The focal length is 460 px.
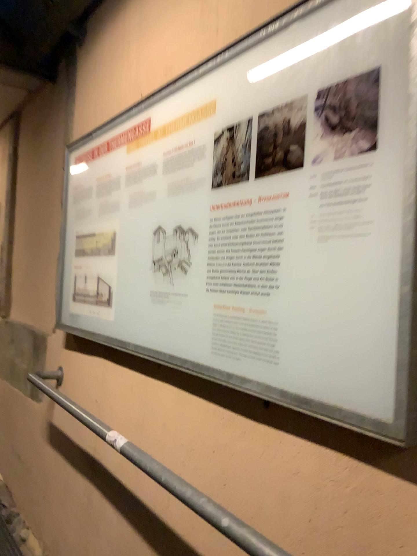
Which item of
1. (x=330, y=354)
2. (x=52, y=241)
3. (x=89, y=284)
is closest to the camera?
(x=330, y=354)

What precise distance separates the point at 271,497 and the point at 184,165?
3.09 ft

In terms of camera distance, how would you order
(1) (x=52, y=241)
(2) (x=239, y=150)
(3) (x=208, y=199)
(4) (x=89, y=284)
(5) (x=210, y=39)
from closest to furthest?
(2) (x=239, y=150), (3) (x=208, y=199), (5) (x=210, y=39), (4) (x=89, y=284), (1) (x=52, y=241)

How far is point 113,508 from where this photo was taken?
1682 mm

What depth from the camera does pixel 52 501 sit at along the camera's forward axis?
7.48 feet

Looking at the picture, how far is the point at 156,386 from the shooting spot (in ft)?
4.96

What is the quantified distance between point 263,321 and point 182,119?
747 millimetres

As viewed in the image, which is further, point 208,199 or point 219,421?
point 208,199

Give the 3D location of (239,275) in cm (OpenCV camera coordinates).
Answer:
(8, 1, 116)

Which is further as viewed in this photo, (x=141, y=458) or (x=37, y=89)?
(x=37, y=89)

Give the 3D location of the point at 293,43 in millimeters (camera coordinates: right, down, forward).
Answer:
(196, -523, 1054)

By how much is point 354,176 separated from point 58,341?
2034mm

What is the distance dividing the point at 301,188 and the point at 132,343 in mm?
911

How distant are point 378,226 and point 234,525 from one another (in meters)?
0.68

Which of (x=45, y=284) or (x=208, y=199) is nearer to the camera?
(x=208, y=199)

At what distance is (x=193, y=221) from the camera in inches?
53.6

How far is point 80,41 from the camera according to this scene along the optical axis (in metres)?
2.39

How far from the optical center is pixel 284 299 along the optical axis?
3.36ft

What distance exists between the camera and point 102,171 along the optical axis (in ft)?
6.62

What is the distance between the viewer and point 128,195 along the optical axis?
5.82 feet

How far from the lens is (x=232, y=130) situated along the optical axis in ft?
4.01

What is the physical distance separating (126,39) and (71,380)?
1.58 meters

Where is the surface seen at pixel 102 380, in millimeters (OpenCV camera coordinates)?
(-436, 447, 1905)
